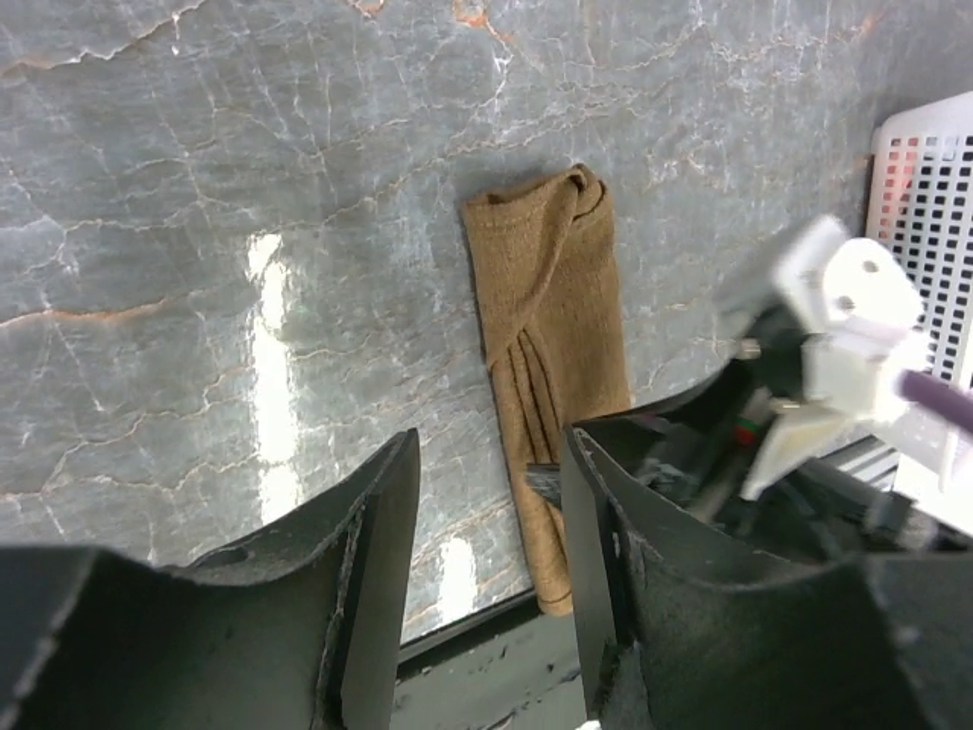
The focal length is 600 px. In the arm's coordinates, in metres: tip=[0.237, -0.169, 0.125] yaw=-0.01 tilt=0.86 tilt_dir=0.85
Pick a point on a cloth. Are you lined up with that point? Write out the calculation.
Cloth: at (541, 234)
Spot straight below the gripper: (314, 353)
Offset right in the picture ≈ 0.105 m
Offset up in the picture ≈ 0.044 m
Picture right, in the arm's axes = (cos(yaw), sin(yaw)) = (cos(-0.01), sin(-0.01)) = (1.000, -0.010)
Picture up, in the arm's axes = (-sin(yaw), cos(yaw)) = (0.010, 1.000)
Move = offset right * picture right + offset up * picture up = 0.105 * (1.000, -0.010) + 0.044 * (0.010, 1.000) = (0.105, 0.043) m
New position = tip + move = (0.237, -0.169) + (0.105, 0.043) = (0.342, -0.126) m
Distance to move = sqrt(0.105^2 + 0.043^2) = 0.113 m
Lined up (within 0.02 m)? 0.113 >= 0.02, so no
